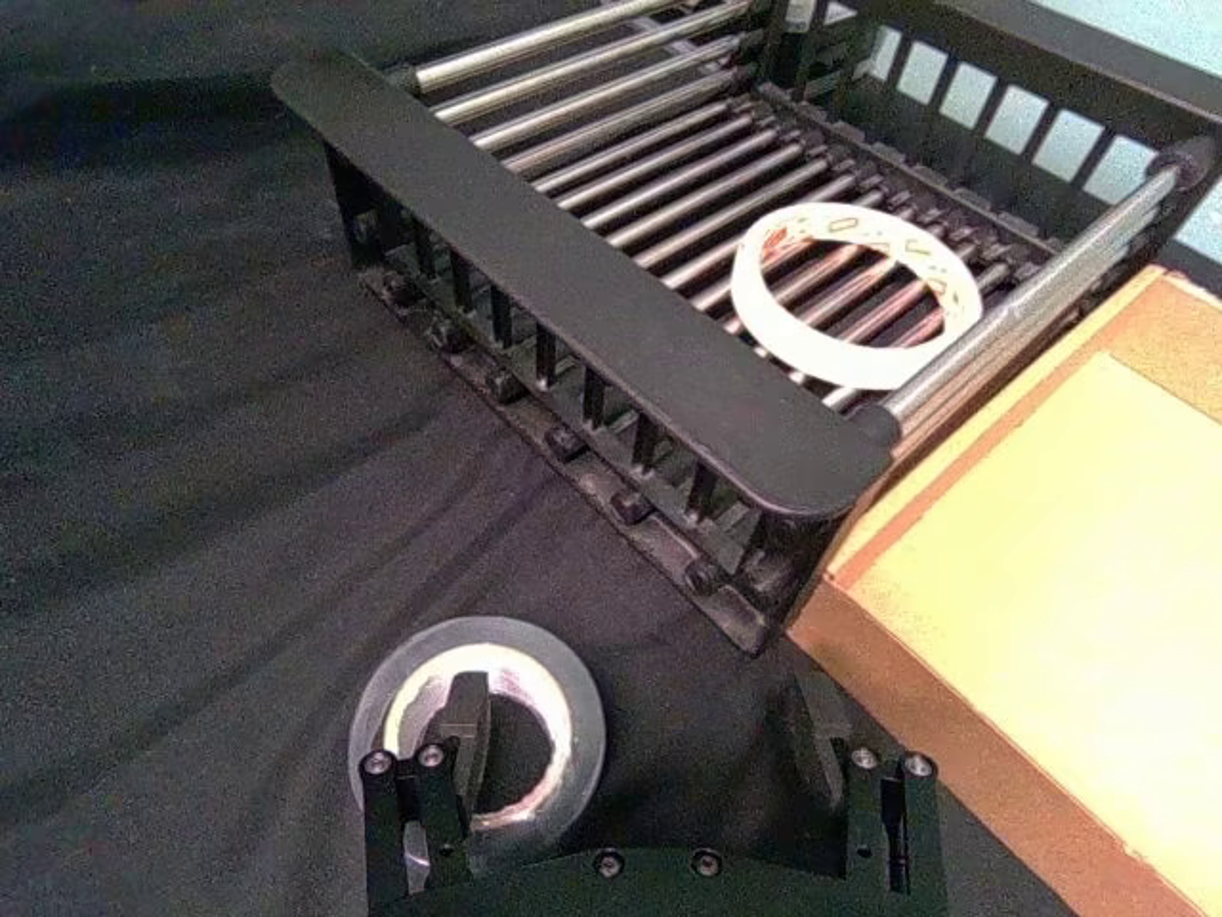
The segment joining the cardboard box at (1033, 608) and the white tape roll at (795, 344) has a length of 11.5cm.
